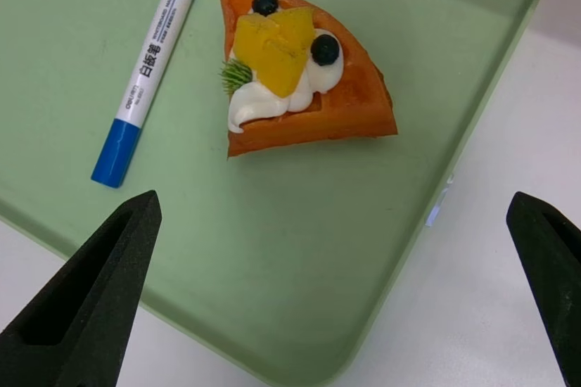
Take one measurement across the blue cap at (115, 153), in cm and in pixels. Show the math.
True size ~ 3.8 cm
Opposite edges: (104, 185), (128, 122)
Size in pixels = sqrt((128 - 104)**2 + (185 - 122)**2) = 67 px
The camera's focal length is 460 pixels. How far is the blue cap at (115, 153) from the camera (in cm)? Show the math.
Distance = focal length * true size / size in pixels = 460 * 3.8 / 67 = 26.1 cm
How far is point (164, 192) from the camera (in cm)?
26.6
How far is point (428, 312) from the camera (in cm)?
23.4
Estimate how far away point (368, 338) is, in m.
0.24
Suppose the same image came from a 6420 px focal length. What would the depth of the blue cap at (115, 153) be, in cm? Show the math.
Distance = focal length * true size / size in pixels = 6420 * 3.8 / 67 = 364.1 cm
